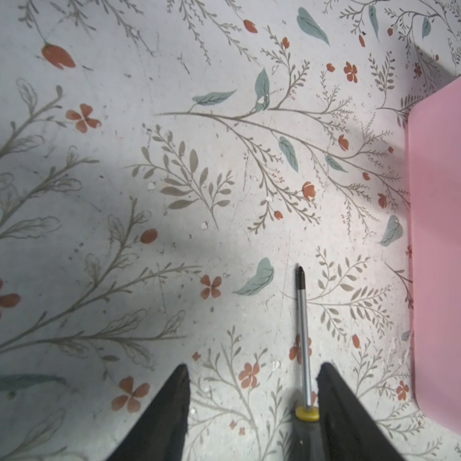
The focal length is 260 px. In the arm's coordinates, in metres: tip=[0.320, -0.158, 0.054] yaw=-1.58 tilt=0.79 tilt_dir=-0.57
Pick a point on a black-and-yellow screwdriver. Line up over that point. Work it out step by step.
Black-and-yellow screwdriver: pixel (302, 340)
Where the gripper would land: (211, 353)
Gap right in the image ≈ 0.056 m
Gap up in the image ≈ 0.001 m
Image right, in the arm's axes = (cos(yaw), sin(yaw)) = (cos(-1.58), sin(-1.58)) = (-0.009, -1.000)
Image up, in the arm's axes = (-sin(yaw), cos(yaw)) = (1.000, -0.009)
Move = gap right · image right + gap up · image up = 0.056 · (-0.009, -1.000) + 0.001 · (1.000, -0.009) = (0.000, -0.056) m
Goal = tip + move = (0.320, -0.158) + (0.000, -0.056) = (0.320, -0.214) m
Distance to move = √(0.000² + (-0.056)²) = 0.056 m
Lined up to begin with (within 0.02 m)? 0.056 ≥ 0.02, so no
